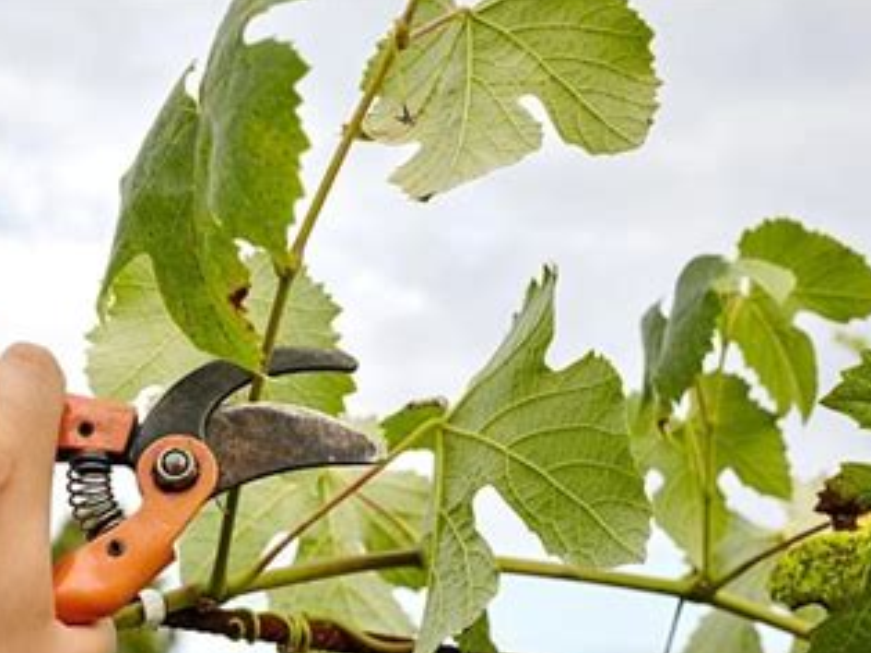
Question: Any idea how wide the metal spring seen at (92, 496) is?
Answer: 1.3 cm, roughly.

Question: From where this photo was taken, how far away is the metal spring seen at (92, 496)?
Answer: Its depth is about 86.0 cm.

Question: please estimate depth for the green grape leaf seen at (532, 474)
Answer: Approximately 90.2 cm.

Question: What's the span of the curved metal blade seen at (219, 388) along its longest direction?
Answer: 7.0 cm.

